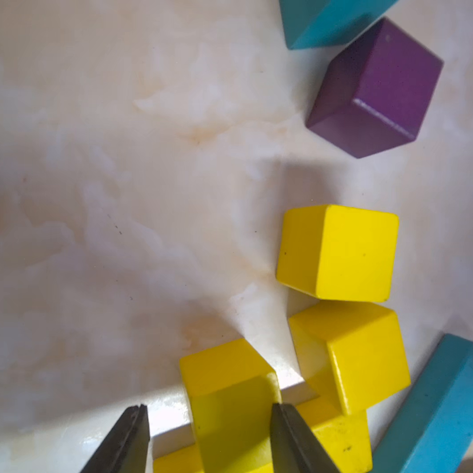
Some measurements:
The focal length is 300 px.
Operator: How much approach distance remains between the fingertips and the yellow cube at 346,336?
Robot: 1.9 centimetres
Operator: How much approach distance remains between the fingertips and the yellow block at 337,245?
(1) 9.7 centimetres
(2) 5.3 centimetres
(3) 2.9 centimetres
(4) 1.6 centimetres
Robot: (3) 2.9 centimetres
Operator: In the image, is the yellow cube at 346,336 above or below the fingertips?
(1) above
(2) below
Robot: (1) above
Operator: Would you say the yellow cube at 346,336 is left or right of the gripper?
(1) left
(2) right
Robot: (2) right
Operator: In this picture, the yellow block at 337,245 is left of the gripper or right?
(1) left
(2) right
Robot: (2) right
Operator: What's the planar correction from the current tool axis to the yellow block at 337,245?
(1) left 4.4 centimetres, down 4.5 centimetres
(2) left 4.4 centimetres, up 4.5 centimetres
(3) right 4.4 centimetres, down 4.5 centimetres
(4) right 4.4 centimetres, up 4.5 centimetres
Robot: (4) right 4.4 centimetres, up 4.5 centimetres
